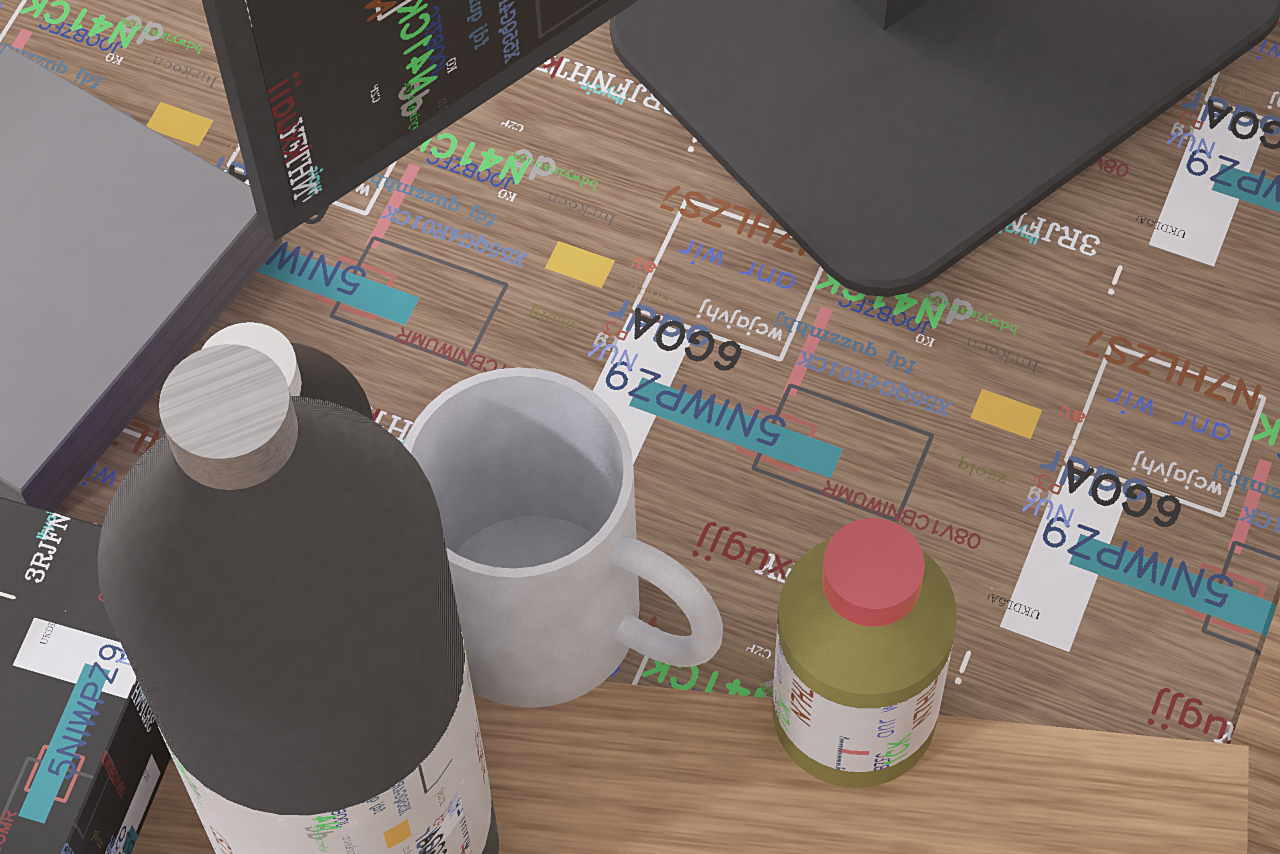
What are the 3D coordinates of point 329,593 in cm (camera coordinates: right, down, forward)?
(-7.5, 4.0, 68.1)

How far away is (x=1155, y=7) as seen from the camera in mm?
1061

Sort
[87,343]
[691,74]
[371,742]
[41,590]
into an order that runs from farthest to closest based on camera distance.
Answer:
[691,74]
[87,343]
[41,590]
[371,742]

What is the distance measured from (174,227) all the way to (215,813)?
282mm

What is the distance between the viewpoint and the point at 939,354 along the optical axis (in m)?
1.004

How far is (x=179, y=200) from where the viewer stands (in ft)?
3.293

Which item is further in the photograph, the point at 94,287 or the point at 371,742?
the point at 94,287

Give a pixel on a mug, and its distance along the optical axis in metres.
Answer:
(536, 505), 0.964 metres

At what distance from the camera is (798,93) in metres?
1.045

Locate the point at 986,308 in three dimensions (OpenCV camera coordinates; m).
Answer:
(0.125, -0.043, 1.012)

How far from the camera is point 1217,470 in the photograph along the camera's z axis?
0.980 m

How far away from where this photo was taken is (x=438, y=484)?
91.5 centimetres

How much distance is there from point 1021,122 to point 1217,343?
11.1 cm

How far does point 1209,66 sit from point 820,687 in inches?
12.81

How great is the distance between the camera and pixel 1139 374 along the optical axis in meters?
0.998

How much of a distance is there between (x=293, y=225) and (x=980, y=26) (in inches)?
12.58

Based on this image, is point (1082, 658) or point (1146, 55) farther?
point (1146, 55)

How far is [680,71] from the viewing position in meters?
1.051
